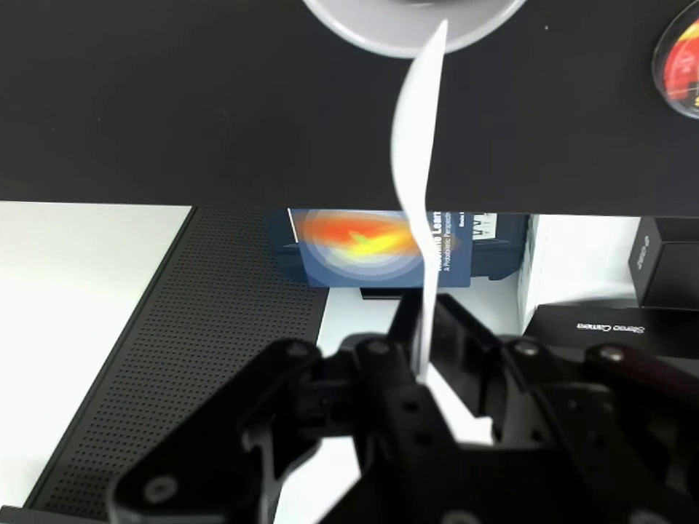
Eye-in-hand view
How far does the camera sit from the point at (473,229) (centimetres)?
It's roughly 73.3 centimetres from the lens.
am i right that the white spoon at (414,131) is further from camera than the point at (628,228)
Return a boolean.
false
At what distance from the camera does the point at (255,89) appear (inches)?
It's roughly 13.4 inches from the lens.
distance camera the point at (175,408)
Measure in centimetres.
Close to 73.4 centimetres.
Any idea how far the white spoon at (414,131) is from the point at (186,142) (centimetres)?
Best guess: 27.1 centimetres.
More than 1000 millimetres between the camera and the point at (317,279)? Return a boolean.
false
